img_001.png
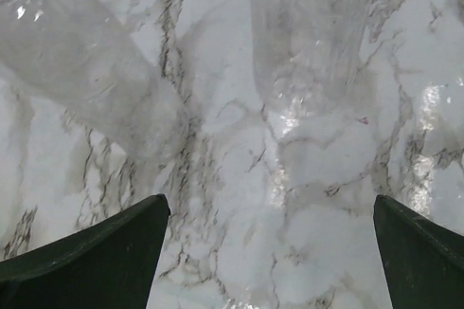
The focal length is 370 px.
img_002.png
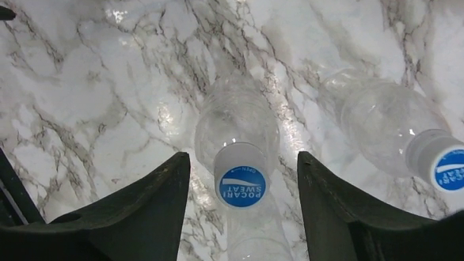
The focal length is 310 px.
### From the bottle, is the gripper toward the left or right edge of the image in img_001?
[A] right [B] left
A

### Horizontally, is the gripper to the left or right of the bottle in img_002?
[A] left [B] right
A

